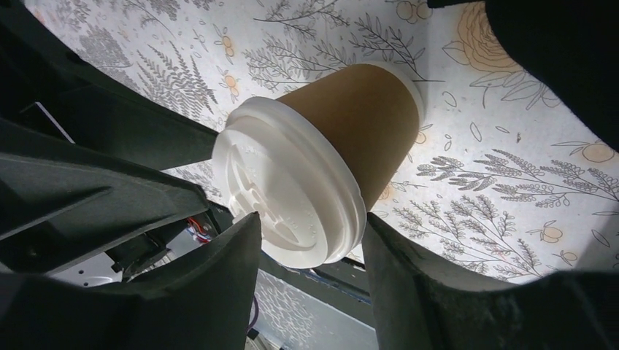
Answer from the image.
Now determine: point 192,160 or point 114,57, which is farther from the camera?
point 114,57
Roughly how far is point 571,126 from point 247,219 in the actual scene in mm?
161
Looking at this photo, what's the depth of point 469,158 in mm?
194
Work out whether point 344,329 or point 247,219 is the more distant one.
point 344,329
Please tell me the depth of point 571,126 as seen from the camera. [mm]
153
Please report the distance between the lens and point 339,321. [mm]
466
